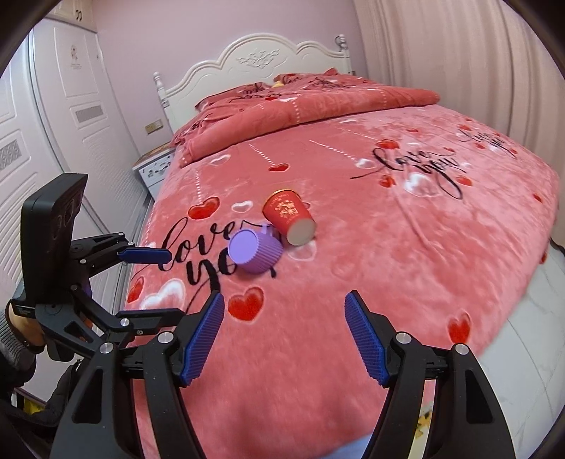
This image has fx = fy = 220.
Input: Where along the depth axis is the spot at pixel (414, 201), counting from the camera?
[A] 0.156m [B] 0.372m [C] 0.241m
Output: [B]
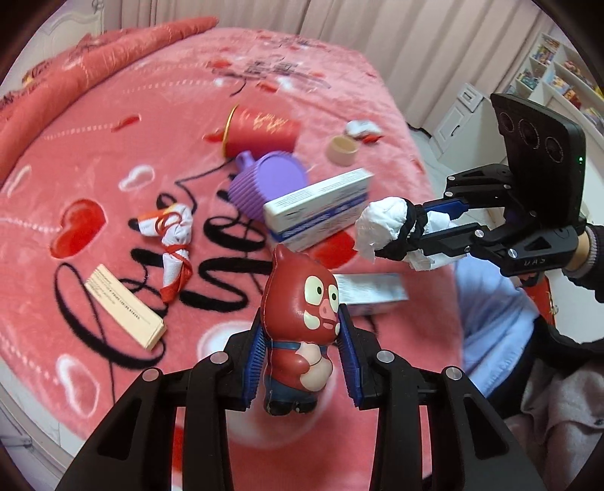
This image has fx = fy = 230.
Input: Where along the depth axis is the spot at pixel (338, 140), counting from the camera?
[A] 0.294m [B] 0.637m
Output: [A]
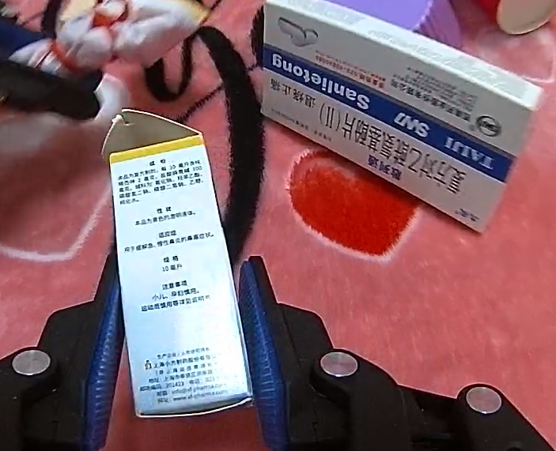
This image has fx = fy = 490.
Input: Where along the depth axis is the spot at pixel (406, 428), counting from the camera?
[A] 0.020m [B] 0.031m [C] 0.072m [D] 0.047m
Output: [C]
